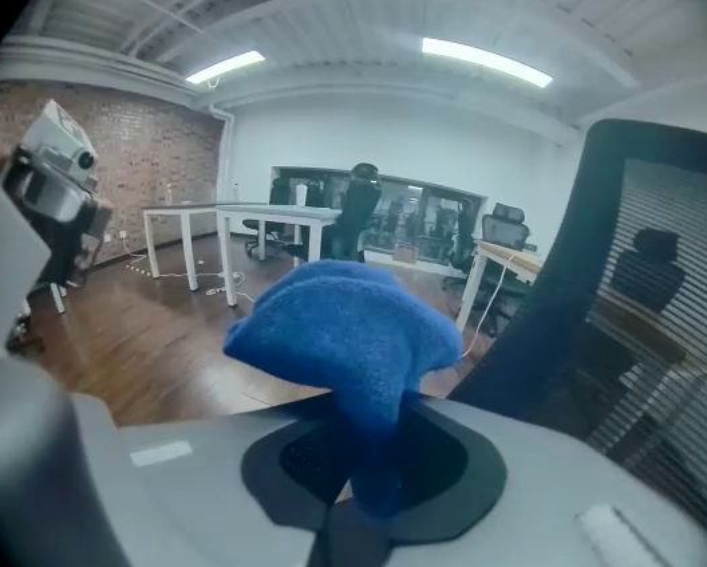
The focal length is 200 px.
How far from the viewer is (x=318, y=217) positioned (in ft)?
3.85

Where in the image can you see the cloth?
[342, 335]

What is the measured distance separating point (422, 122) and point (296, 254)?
2.74m

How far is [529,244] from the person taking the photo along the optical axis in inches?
70.53

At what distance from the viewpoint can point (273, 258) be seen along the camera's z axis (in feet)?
9.18

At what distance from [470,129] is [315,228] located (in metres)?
2.98

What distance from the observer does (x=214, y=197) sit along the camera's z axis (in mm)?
3424

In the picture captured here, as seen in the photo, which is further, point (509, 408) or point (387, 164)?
point (387, 164)

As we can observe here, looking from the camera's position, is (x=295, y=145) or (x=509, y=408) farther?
(x=295, y=145)

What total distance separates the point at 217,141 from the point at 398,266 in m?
4.16

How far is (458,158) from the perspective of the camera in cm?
250.4

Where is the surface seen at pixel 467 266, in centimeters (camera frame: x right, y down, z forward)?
(138.3, -22.2, 221.3)

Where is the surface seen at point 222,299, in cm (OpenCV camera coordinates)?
(-111.2, 12.8, 159.2)

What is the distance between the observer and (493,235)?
1714mm

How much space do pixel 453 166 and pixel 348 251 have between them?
2381mm

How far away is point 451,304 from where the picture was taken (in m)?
1.99

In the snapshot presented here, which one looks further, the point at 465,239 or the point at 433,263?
the point at 433,263

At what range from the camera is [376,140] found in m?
2.72
